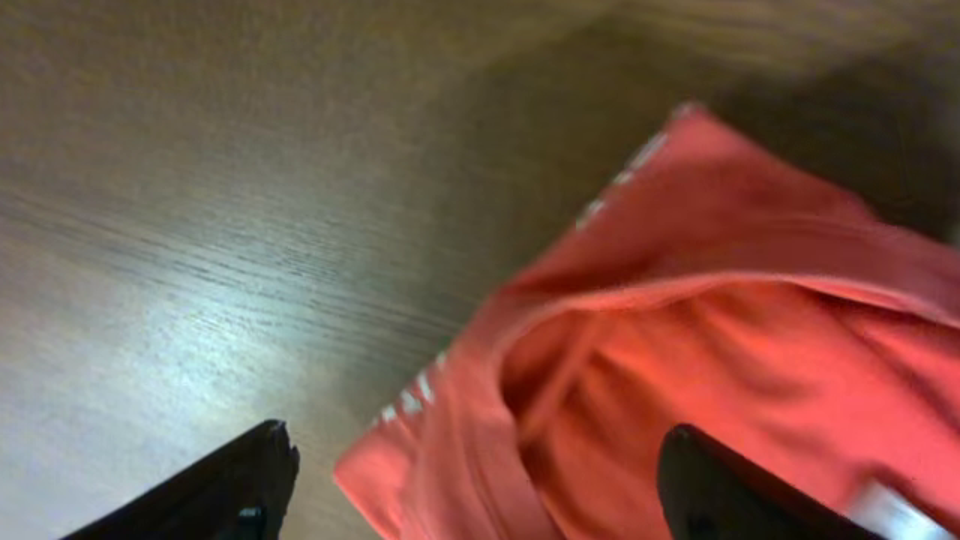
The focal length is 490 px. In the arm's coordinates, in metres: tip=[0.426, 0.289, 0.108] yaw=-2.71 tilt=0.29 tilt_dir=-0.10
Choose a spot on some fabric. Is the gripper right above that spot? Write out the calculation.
Fabric: pixel (731, 309)
Spot straight below the gripper: (520, 338)
Gap right in the image ≈ 0.058 m
Gap up in the image ≈ 0.012 m
Image right, in the arm's axes = (cos(yaw), sin(yaw)) = (cos(-2.71), sin(-2.71)) = (-0.908, -0.418)
Image up, in the arm's axes = (-sin(yaw), cos(yaw)) = (0.418, -0.908)
Move = gap right * image right + gap up * image up = 0.058 * (-0.908, -0.418) + 0.012 * (0.418, -0.908) = (-0.048, -0.035) m
Target = tip + move = (0.426, 0.289) + (-0.048, -0.035) = (0.378, 0.254) m
Length of the move = sqrt((-0.048)^2 + (-0.035)^2) = 0.059 m
Lined up (within 0.02 m)? 0.059 >= 0.02, so no
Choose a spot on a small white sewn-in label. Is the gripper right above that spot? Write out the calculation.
Small white sewn-in label: pixel (881, 512)
Spot straight below the gripper: (520, 338)
Gap right in the image ≈ 0.104 m
Gap up in the image ≈ -0.044 m
Image right, in the arm's axes = (cos(yaw), sin(yaw)) = (cos(-2.71), sin(-2.71)) = (-0.908, -0.418)
Image up, in the arm's axes = (-sin(yaw), cos(yaw)) = (0.418, -0.908)
Move = gap right * image right + gap up * image up = 0.104 * (-0.908, -0.418) + (-0.044) * (0.418, -0.908) = (-0.113, -0.004) m
Target = tip + move = (0.426, 0.289) + (-0.113, -0.004) = (0.313, 0.285) m
Length of the move = sqrt((-0.113)^2 + (-0.004)^2) = 0.113 m
Lined up (within 0.02 m)? 0.113 >= 0.02, so no
